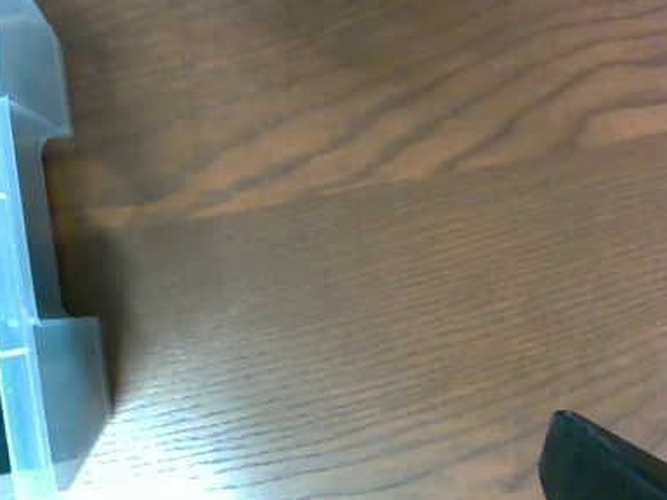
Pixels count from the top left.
> What's the depth of the spot at (624, 473) in this frame?
80 mm
> Quick one: depth of the spot at (262, 390)?
310 mm
> Figure out whether the spot at (52, 393) or the spot at (529, 241) is nearer the camera.
The spot at (52, 393)
> So how far away from us is the spot at (584, 12) in this picture?
331 mm
> depth from camera for the spot at (284, 87)
314 mm
